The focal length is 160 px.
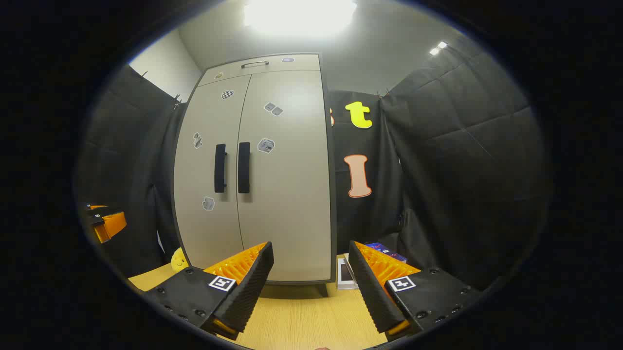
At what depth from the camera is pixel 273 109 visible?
40.4 cm

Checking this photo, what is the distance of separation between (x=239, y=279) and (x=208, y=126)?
0.491 metres

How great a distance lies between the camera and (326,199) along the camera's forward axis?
39.5cm

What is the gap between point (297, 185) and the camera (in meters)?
0.393

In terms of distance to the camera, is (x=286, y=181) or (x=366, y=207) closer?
(x=286, y=181)

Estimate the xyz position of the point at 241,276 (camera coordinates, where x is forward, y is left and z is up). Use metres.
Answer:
(0.077, 0.048, -0.075)

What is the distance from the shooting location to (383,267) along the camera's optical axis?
0.088 metres

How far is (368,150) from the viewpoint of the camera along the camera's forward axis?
1.056 m

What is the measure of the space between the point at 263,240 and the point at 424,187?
2.988 feet

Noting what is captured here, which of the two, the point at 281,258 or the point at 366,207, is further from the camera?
the point at 366,207

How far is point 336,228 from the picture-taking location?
39.7cm

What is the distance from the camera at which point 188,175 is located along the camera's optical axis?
1.204ft

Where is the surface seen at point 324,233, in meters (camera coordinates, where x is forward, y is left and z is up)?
(0.392, -0.030, -0.166)

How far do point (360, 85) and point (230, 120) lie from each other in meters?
1.280

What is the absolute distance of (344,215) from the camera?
98.0 cm

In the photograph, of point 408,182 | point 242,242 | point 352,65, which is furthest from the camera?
point 352,65

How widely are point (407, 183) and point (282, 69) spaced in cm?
102.8
